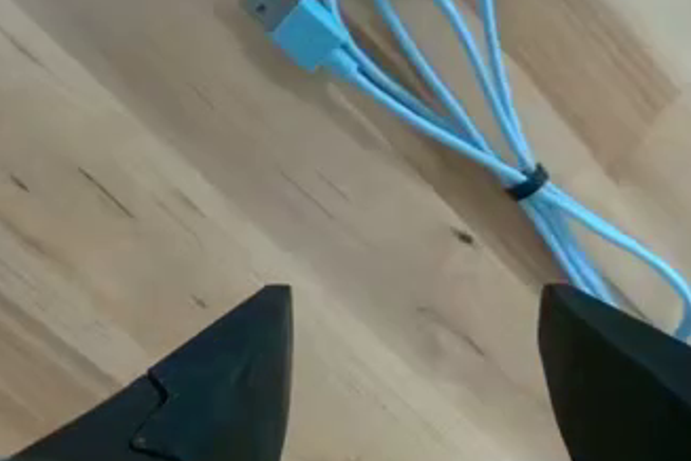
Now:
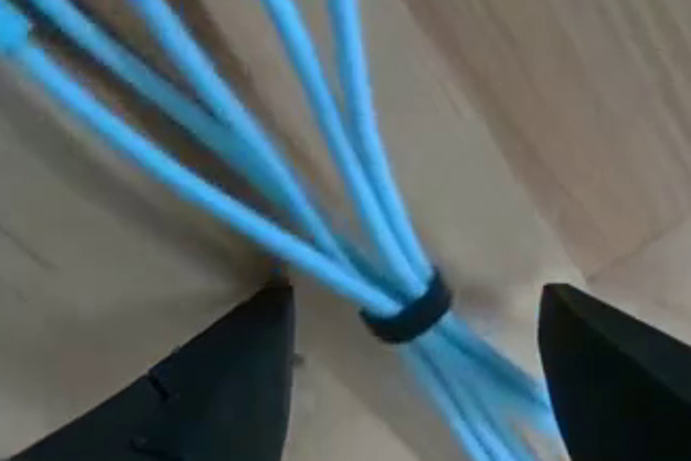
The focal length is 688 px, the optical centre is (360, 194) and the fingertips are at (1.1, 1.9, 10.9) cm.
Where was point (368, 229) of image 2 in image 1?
[507, 140]
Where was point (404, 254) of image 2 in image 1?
[524, 152]
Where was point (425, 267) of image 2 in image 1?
[535, 160]
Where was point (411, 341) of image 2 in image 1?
[526, 197]
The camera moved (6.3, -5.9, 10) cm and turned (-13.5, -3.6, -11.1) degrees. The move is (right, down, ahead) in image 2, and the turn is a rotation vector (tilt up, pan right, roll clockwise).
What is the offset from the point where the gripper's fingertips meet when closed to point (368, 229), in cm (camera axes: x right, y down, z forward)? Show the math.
Same point in image 1: (507, 140)
Lens distortion: small
With the camera's turn undone = (507, 140) rotated by (13.5, 3.6, 11.1) degrees = (585, 6)
Shift in y = 6 - 229 = -223 px
Pixels from centre = 6 - 194 = -188 px
Depth = (focal length × move down - pixels from centre × move ahead) / shift = (688 × (-5.9) - (-188) × 10) / (-223) = (-4059.2 - (-1880)) / (-223) = -2179.2 / (-223) = 9.8 cm
Right of the camera = (x - centre x) × depth / focal length = (368 - 360) × 9.8 / 688 = 0.1 cm
Down from the camera = (y - centre y) × depth / focal length = (229 - 194) × 9.8 / 688 = 0.5 cm
From the fingertips = (right, down, depth) - fingertips = (0.1, 0.5, 9.8) - (1.1, 1.9, 10.9) = (-1.0, -1.4, -1.1) cm
Is that point where the fingertips would close? maybe
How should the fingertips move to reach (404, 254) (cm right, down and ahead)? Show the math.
Same point in image 1: (524, 152)
Lens distortion: small
With the camera's turn undone = (524, 152) rotated by (13.5, 3.6, 11.1) degrees = (599, 22)
Shift in y = 22 - 254 = -232 px
Pixels from centre = 22 - 194 = -172 px
Depth = (focal length × move down - pixels from centre × move ahead) / shift = (688 × (-5.9) - (-172) × 10) / (-232) = (-4059.2 - (-1720)) / (-232) = -2339.2 / (-232) = 10.1 cm
Right of the camera = (x - centre x) × depth / focal length = (404 - 360) × 10.1 / 688 = 0.6 cm
Down from the camera = (y - centre y) × depth / focal length = (254 - 194) × 10.1 / 688 = 0.9 cm
From the fingertips = (right, down, depth) - fingertips = (0.6, 0.9, 10.1) - (1.1, 1.9, 10.9) = (-0.5, -1.0, -0.8) cm
Is that point where the fingertips would close? maybe
